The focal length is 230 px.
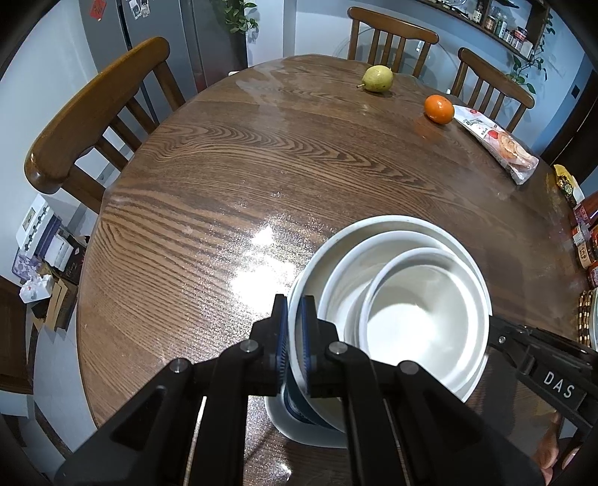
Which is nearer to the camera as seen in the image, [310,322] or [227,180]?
[310,322]

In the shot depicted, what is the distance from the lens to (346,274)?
12.3 cm

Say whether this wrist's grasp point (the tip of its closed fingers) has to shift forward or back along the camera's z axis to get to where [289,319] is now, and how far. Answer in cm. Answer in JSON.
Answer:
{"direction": "back", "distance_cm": 1.8}

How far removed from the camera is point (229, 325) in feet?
0.578

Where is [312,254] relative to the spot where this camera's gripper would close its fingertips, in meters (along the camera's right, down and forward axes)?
(0.011, -0.026, 0.077)

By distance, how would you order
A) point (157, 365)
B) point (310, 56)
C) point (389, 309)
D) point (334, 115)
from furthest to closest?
point (310, 56)
point (334, 115)
point (157, 365)
point (389, 309)

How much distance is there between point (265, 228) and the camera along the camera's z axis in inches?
8.53

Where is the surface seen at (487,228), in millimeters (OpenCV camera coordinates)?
(254, -21, 234)

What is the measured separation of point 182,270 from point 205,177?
113 mm

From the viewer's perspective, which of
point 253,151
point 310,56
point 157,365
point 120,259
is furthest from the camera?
point 310,56

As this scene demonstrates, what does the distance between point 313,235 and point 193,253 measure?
0.117 metres

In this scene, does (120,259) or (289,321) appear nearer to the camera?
(289,321)

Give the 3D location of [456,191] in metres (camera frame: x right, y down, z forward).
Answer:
(0.214, -0.073, 0.256)

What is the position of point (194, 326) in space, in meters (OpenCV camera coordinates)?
(-0.091, 0.071, 0.173)

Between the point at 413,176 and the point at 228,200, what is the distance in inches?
8.98

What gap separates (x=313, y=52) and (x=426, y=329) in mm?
1515

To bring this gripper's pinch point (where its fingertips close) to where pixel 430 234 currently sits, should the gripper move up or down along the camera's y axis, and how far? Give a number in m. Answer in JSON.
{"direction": "up", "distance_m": 0.041}

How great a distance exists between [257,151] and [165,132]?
17.5 cm

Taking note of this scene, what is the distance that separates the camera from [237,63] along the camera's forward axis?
3.397 ft

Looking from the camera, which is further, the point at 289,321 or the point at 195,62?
the point at 195,62

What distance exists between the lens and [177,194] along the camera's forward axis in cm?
23.2

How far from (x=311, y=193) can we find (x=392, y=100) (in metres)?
0.301

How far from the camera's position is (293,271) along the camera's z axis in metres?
0.200

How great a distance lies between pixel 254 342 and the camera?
7.9cm

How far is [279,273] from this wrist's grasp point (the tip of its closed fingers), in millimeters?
70

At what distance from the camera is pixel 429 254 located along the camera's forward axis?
0.115m

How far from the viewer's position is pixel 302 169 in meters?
0.252
